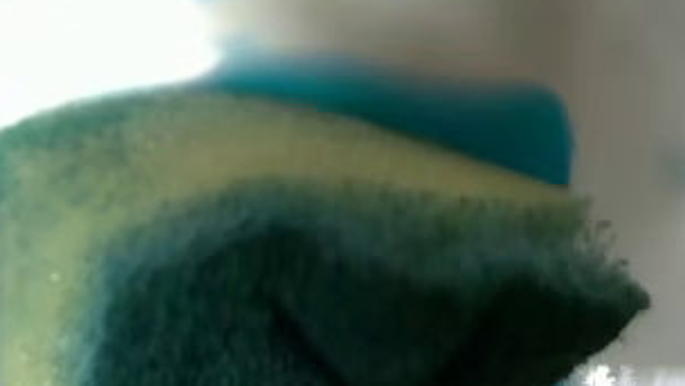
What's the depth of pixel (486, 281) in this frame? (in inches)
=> It's roughly 3.6 in from the lens.
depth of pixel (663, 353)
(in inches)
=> About 4.8 in.
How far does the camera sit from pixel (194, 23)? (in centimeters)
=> Maybe 8.2 cm.
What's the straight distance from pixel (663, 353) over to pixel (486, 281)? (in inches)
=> Best guess: 1.9 in.
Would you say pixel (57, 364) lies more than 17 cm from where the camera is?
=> No.
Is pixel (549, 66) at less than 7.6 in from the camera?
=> Yes.
